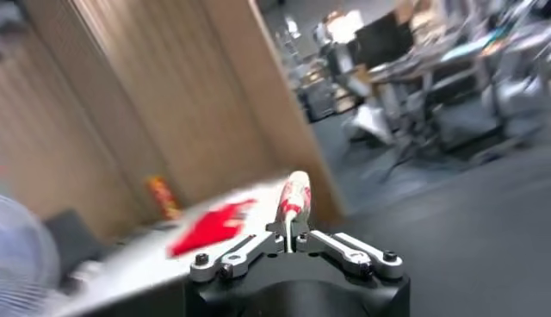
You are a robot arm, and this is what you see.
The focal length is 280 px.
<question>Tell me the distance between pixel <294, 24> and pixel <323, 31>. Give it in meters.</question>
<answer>3.883</answer>
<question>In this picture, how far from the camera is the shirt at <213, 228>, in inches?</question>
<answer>34.8</answer>
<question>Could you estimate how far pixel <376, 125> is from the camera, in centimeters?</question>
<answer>324.3</answer>
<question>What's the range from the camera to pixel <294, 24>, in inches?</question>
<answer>278.2</answer>
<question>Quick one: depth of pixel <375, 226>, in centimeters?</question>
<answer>56.3</answer>
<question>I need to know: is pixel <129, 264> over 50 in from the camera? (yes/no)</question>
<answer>no</answer>
